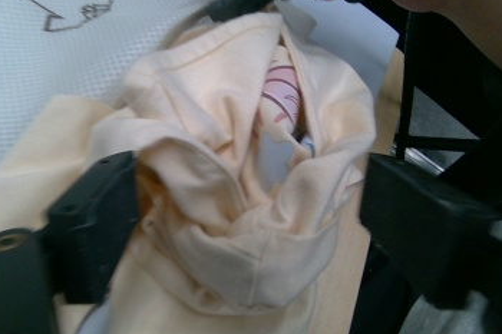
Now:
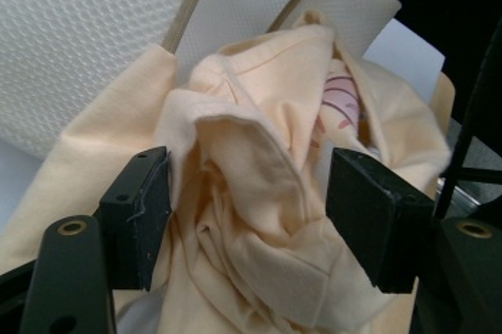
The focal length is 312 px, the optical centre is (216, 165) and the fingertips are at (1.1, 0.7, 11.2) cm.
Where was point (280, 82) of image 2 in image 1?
[223, 74]
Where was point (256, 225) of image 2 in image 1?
[196, 218]
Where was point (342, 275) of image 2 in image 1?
[270, 259]
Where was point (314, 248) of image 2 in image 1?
[247, 236]
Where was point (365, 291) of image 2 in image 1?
[291, 271]
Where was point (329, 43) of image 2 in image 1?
[273, 31]
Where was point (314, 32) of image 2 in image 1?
[259, 20]
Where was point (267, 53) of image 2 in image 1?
[211, 44]
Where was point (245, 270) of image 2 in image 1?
[190, 258]
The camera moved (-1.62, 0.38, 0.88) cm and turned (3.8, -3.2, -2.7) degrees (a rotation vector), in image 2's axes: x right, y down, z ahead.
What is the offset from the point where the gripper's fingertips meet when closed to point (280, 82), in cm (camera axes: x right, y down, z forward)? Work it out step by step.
Match in image 1: (223, 74)
Lens distortion: small
Corrected for the turn = (223, 74) rotated by (-3.8, 3.2, 2.7) degrees = (244, 97)
Shift in x = 244 − 280 = -36 px
Pixels from centre = 244 − 216 = 28 px
Depth = (focal length × move right − pixels from centre × move ahead) / shift = (312 × (-1.62) − 28 × 0.88) / (-36) = (-505.44 − 24.64) / (-36) = -530.08 / (-36) = 14.7 cm
Right of the camera = (x − centre x) × depth / focal length = (280 − 216) × 14.7 / 312 = 3.0 cm
Down from the camera = (y − centre y) × depth / focal length = (82 − 165) × 14.7 / 312 = -3.9 cm
From the fingertips = (right, down, depth) − fingertips = (3.0, -3.9, 14.7) − (1.1, 0.7, 11.2) = (1.9, -4.6, 3.5) cm
Between the fingers? no
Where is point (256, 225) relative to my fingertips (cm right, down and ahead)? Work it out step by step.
Match in image 1: (196, 218)
Lens distortion: small
Corrected for the turn = (196, 218) rotated by (-3.8, 3.2, 2.7) degrees = (210, 239)
Shift in x = 210 − 256 = -46 px
Pixels from centre = 210 − 216 = -6 px
Depth = (focal length × move right − pixels from centre × move ahead) / shift = (312 × (-1.62) − (-6) × 0.88) / (-46) = (-505.44 − (-5.28)) / (-46) = -500.16 / (-46) = 10.9 cm
Right of the camera = (x − centre x) × depth / focal length = (256 − 216) × 10.9 / 312 = 1.4 cm
Down from the camera = (y − centre y) × depth / focal length = (225 − 165) × 10.9 / 312 = 2.1 cm
From the fingertips = (right, down, depth) − fingertips = (1.4, 2.1, 10.9) − (1.1, 0.7, 11.2) = (0.3, 1.4, -0.3) cm
Between the fingers? maybe
